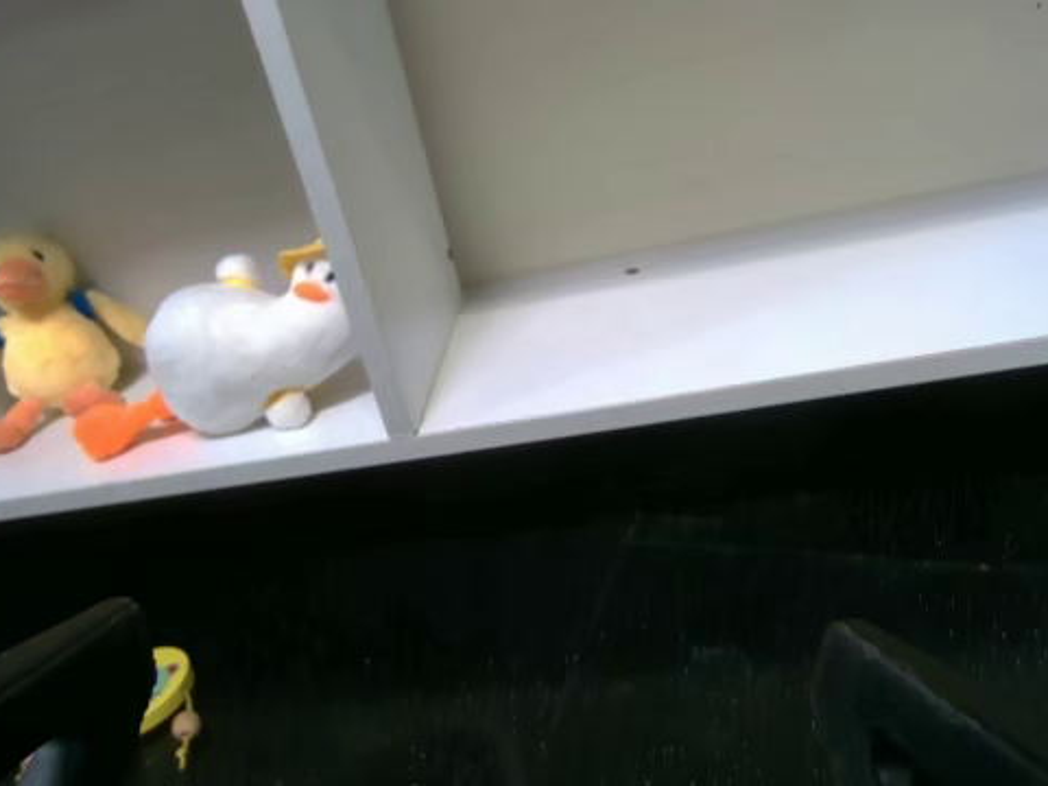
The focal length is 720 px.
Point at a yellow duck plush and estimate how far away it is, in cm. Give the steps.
Pixel: (62, 361)
Edge pixels: (27, 437), (70, 259)
Span in pixels = sqrt((70 - 27)**2 + (437 - 259)**2) = 183 px
True span ~ 11.2 cm
Distance = focal length * true span / span in pixels = 720 * 11.2 / 183 = 44.1 cm
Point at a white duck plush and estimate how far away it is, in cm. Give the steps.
Pixel: (245, 346)
Edge pixels: (195, 286), (221, 433)
Span in pixels = sqrt((221 - 195)**2 + (433 - 286)**2) = 149 px
True span ~ 7.4 cm
Distance = focal length * true span / span in pixels = 720 * 7.4 / 149 = 35.8 cm
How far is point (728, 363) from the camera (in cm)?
31.7
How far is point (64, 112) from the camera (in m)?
0.415
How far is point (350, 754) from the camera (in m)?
0.288
